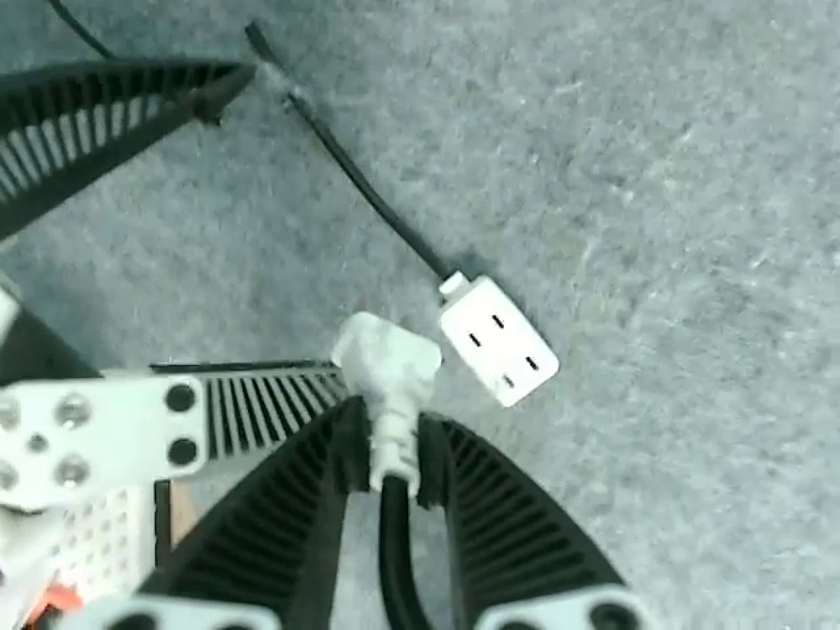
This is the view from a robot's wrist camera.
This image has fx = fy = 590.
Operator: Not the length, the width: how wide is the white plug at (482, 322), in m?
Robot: 0.030 m.
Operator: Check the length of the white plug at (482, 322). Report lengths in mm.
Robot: 59 mm.
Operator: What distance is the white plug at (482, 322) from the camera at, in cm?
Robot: 24.2 cm.
